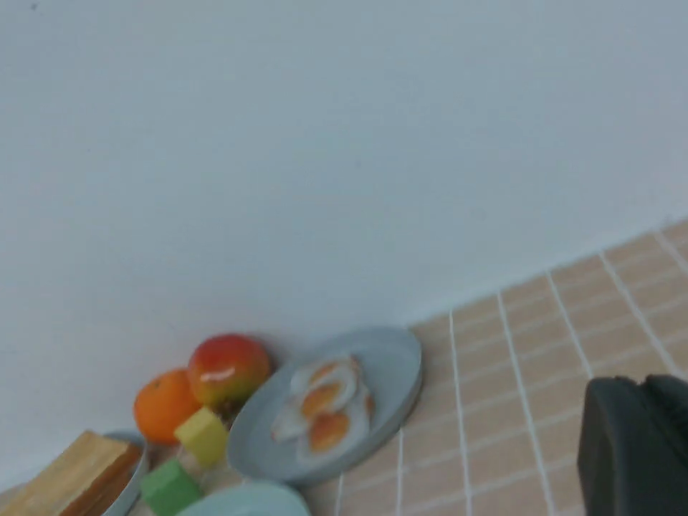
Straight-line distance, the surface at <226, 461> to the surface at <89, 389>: 0.224 metres.
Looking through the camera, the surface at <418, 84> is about 0.530 metres away.
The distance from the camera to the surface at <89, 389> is 0.720 metres.
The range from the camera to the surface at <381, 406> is 0.516 metres.
